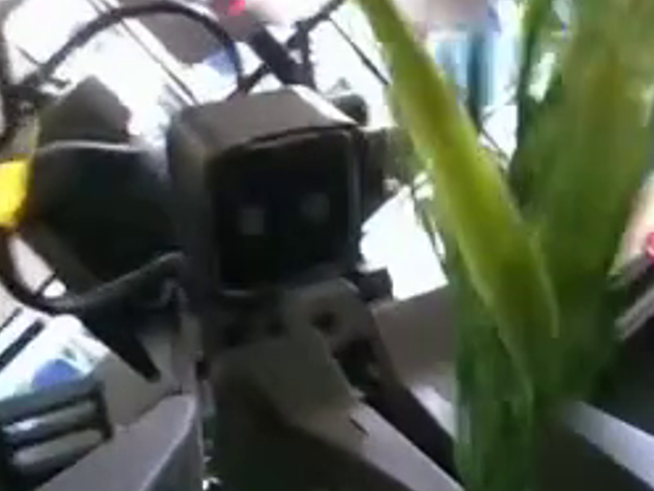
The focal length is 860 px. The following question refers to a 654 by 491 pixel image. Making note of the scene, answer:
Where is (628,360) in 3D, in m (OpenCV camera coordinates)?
(0.234, 0.089, 0.666)

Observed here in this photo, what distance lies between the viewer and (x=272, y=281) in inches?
9.80

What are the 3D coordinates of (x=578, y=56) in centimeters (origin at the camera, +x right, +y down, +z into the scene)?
(3.7, -2.7, 12.7)

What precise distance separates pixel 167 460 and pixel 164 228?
21.0 centimetres

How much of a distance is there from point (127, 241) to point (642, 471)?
0.741 ft

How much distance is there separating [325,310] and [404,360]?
0.097 ft

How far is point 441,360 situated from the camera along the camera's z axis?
0.218 m

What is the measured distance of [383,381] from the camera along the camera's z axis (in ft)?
0.731

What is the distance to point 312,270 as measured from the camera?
0.827 ft

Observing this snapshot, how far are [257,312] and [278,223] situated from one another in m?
0.026

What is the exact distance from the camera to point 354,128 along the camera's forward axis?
0.242m

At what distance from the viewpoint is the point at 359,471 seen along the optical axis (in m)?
0.187

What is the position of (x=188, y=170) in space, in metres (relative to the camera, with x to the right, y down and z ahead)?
(-0.040, -0.021, 0.246)

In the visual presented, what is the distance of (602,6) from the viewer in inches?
4.96

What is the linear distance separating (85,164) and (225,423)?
0.352 feet

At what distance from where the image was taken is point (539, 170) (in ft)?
0.424

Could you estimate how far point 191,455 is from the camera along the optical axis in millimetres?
91
